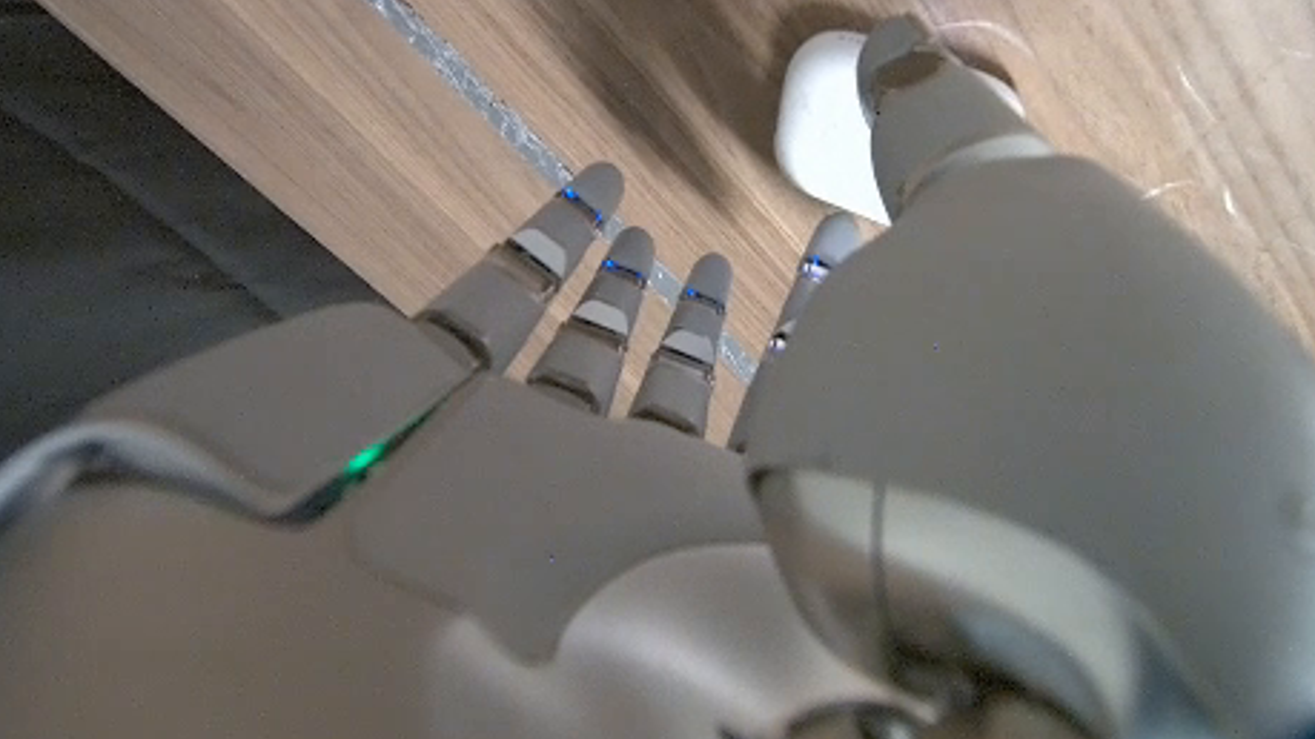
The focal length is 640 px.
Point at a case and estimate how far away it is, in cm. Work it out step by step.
Pixel: (823, 118)
Endpoints: (812, 40), (833, 204)
Apparent size = √((833 - 812)² + (204 - 40)²) = 165 px
Real size ≈ 4.0 cm
Depth = focal length × real size / apparent size = 640 × 4.0 / 165 = 15.5 cm
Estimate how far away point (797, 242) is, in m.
0.22
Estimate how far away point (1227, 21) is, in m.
0.12
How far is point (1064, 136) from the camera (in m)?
0.15
